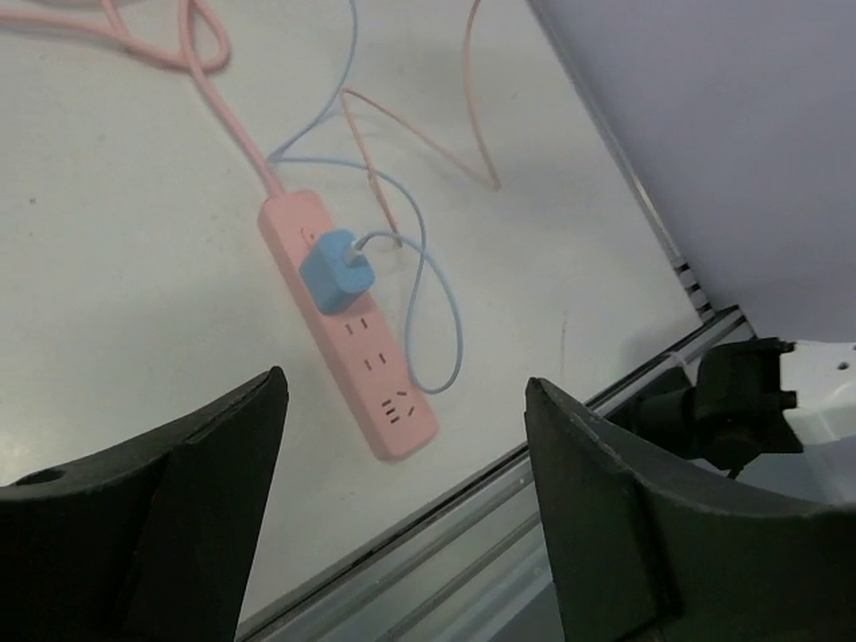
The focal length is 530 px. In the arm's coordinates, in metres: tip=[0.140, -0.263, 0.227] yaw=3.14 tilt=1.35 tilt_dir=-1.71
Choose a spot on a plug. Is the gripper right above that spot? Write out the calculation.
Plug: pixel (337, 273)
Where the gripper would land: (232, 477)
Offset right in the picture ≈ 0.029 m
Offset up in the picture ≈ 0.116 m
Picture right, in the arm's axes = (cos(yaw), sin(yaw)) = (cos(3.14), sin(3.14)) = (-1.000, 0.002)
Picture up, in the arm's axes = (-sin(yaw), cos(yaw)) = (-0.002, -1.000)
Move = offset right × picture right + offset up × picture up = 0.029 × (-1.000, 0.002) + 0.116 × (-0.002, -1.000) = (-0.029, -0.116) m
New position = tip + move = (0.140, -0.263) + (-0.029, -0.116) = (0.111, -0.379) m
Length of the move = √((-0.029)² + (-0.116)²) = 0.120 m
Lined up (within 0.02 m)? 0.120 ≥ 0.02, so no
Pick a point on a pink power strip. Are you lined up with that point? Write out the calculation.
Pink power strip: pixel (396, 420)
Where the gripper would land: (232, 477)
Offset right in the picture ≈ 0.096 m
Offset up in the picture ≈ 0.042 m
Picture right, in the arm's axes = (cos(yaw), sin(yaw)) = (cos(3.14), sin(3.14)) = (-1.000, 0.002)
Picture up, in the arm's axes = (-sin(yaw), cos(yaw)) = (-0.002, -1.000)
Move = offset right × picture right + offset up × picture up = 0.096 × (-1.000, 0.002) + 0.042 × (-0.002, -1.000) = (-0.096, -0.042) m
New position = tip + move = (0.140, -0.263) + (-0.096, -0.042) = (0.044, -0.305) m
Length of the move = √((-0.096)² + (-0.042)²) = 0.105 m
Lined up (within 0.02 m)? 0.105 ≥ 0.02, so no
